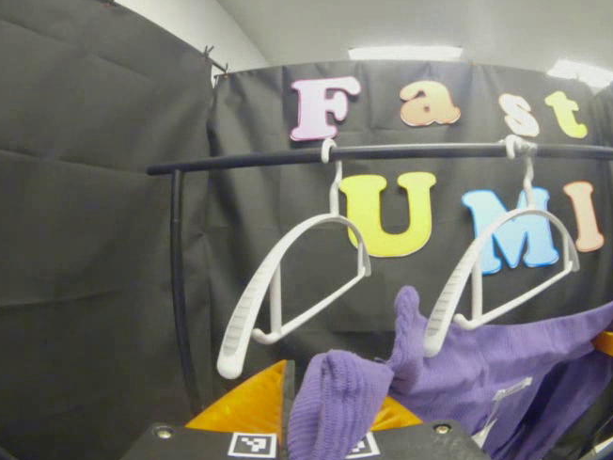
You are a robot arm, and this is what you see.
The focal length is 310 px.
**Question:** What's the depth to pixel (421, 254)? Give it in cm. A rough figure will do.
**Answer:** 91cm

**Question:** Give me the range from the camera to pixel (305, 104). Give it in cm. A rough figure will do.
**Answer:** 116cm

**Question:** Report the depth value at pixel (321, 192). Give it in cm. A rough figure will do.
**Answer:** 108cm

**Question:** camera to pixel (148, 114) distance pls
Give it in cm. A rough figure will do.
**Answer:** 92cm

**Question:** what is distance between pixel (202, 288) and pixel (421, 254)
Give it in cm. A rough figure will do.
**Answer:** 76cm

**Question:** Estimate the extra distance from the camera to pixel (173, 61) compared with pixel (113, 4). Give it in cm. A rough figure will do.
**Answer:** 37cm

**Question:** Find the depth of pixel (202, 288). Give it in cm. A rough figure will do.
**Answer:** 102cm

